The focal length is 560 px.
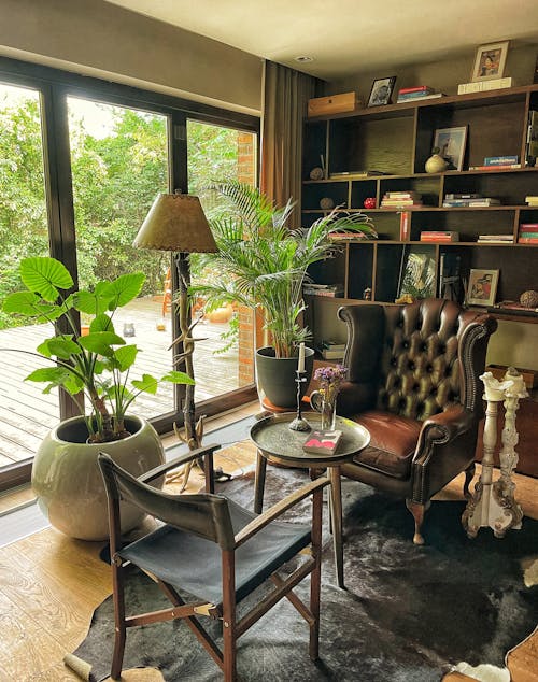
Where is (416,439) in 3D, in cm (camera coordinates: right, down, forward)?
(71, 47, 270)

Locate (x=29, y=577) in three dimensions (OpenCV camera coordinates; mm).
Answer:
(-981, 968, 2303)

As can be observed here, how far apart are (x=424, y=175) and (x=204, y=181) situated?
4.94ft

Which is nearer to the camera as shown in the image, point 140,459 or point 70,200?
point 140,459

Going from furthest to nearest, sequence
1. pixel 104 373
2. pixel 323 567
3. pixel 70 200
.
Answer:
1. pixel 104 373
2. pixel 70 200
3. pixel 323 567

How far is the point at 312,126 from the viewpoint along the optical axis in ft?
14.7

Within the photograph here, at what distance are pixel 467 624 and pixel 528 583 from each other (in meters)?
0.41

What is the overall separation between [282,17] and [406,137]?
4.61 feet

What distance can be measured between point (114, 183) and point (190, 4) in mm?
1060

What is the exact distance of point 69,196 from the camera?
3.09 metres

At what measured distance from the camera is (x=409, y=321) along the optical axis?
3.14m

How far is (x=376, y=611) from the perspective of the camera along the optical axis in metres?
2.11

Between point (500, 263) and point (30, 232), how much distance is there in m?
2.95

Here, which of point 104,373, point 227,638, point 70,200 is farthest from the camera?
point 104,373

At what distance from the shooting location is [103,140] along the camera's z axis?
3271 millimetres

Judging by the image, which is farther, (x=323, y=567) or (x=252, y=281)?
(x=252, y=281)

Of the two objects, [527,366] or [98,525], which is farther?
[527,366]

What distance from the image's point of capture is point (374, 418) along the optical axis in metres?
2.96

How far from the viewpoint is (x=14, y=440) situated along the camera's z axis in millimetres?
3135

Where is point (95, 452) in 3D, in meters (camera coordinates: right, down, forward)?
(-0.74, 0.48, 2.40)

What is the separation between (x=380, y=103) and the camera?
4.03 metres

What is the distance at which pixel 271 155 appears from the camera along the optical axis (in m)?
4.14

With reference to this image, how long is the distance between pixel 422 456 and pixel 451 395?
57 centimetres
